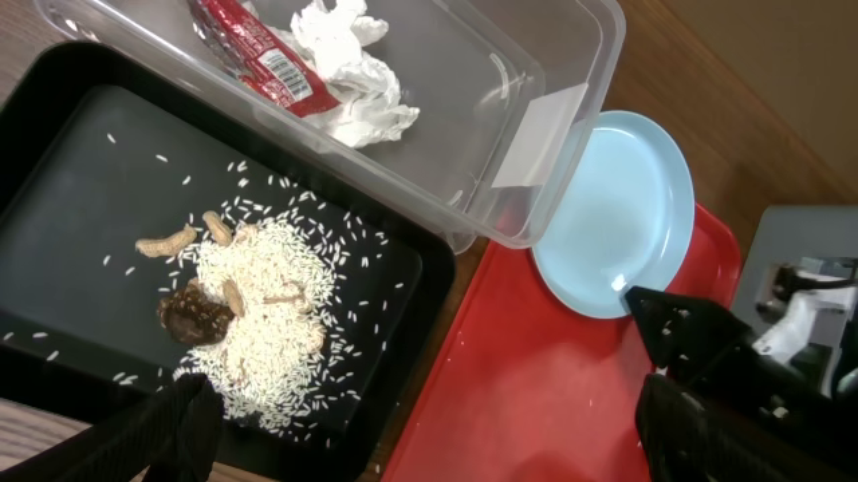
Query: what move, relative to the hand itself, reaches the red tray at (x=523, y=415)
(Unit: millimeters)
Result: To get to the red tray: 83 millimetres right, 235 millimetres down and 207 millimetres forward.
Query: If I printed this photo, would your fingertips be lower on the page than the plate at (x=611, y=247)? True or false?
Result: True.
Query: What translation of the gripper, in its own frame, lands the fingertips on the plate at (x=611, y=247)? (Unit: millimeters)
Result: Measured from the fingertips in the tool frame, the plate at (x=611, y=247) lies 176 millimetres right, 116 millimetres down and 305 millimetres forward.
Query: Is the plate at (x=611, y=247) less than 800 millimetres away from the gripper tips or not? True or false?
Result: true
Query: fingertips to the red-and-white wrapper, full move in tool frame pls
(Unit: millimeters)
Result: Should be 98 millimetres left, 58 millimetres up and 196 millimetres forward.
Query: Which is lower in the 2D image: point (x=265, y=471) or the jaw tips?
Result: Point (x=265, y=471) is lower in the 2D image.
